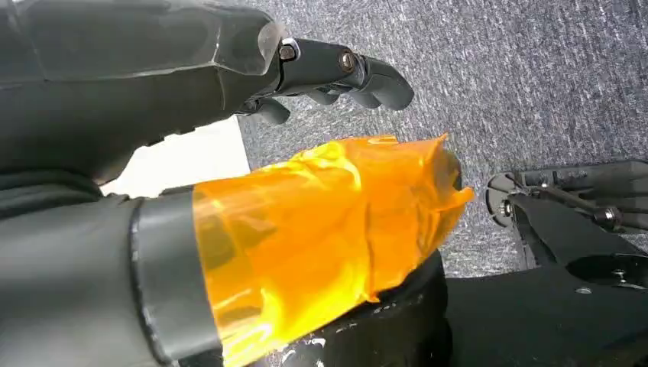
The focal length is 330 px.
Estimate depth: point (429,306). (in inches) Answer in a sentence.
Its depth is about 4.2 inches.
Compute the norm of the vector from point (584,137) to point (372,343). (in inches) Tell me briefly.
Roughly 18.4 inches in a straight line.
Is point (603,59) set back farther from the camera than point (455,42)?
no
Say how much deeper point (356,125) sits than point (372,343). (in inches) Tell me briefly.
Approximately 23.2 inches.
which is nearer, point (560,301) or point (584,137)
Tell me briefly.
Point (560,301), by the look of it.
